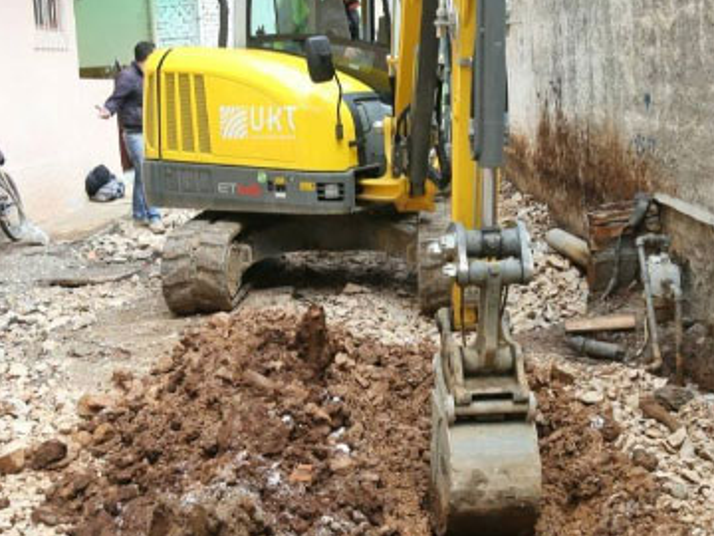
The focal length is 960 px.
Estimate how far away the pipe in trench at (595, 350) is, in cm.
508.2
